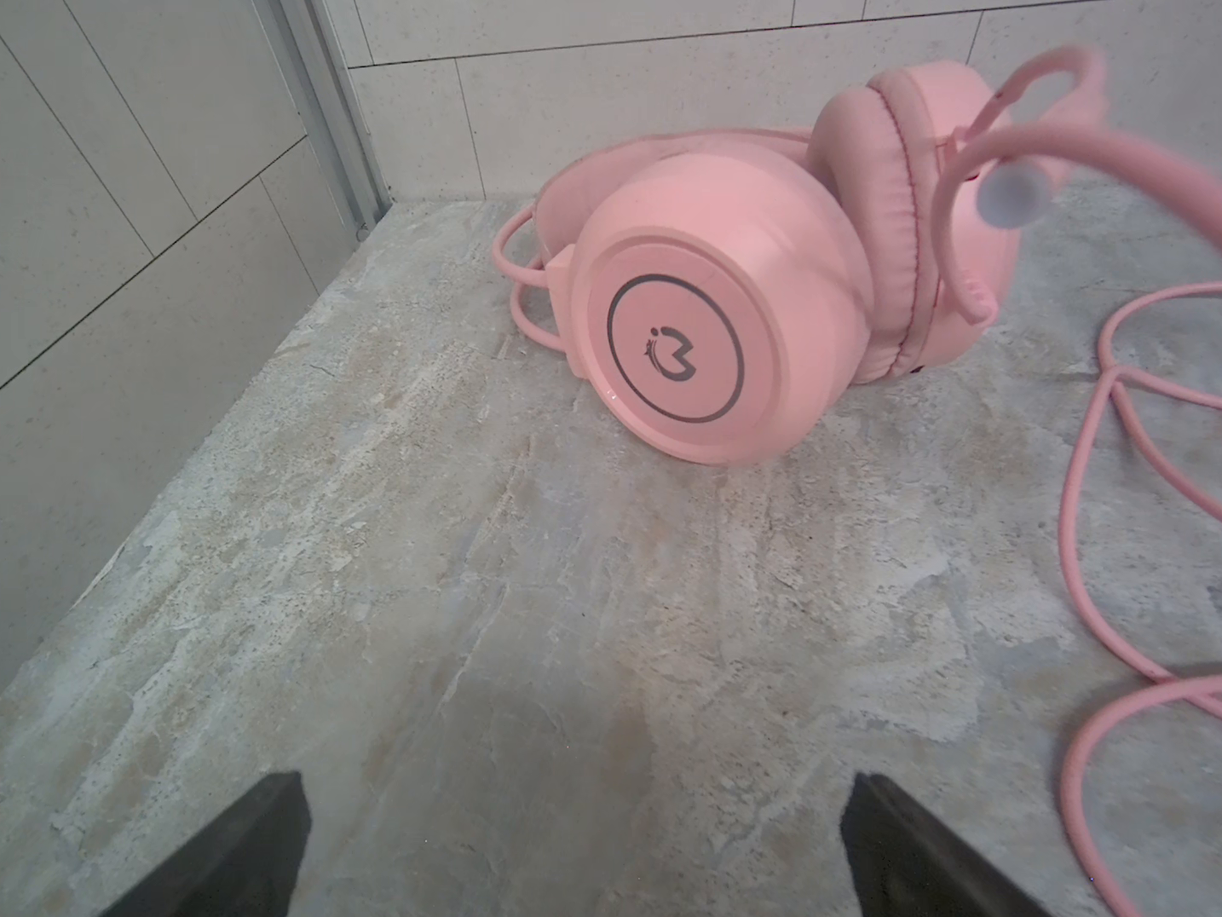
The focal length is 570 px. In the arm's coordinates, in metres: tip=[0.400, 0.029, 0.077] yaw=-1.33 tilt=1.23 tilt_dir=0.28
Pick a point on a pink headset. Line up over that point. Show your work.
Pink headset: pixel (757, 268)
Where the gripper would land: (604, 893)
Gap right in the image ≈ 0.054 m
Gap up in the image ≈ 0.113 m
Image right, in the arm's axes = (cos(yaw), sin(yaw)) = (cos(-1.33), sin(-1.33)) = (0.238, -0.971)
Image up, in the arm's axes = (-sin(yaw), cos(yaw)) = (0.971, 0.238)
Move = gap right · image right + gap up · image up = 0.054 · (0.238, -0.971) + 0.113 · (0.971, 0.238) = (0.123, -0.026) m
New position = tip + move = (0.400, 0.029) + (0.123, -0.026) = (0.523, 0.003) m
Distance to move = √(0.123² + (-0.026)²) = 0.126 m
Lined up before moving (within 0.02 m)? 0.126 ≥ 0.02, so no
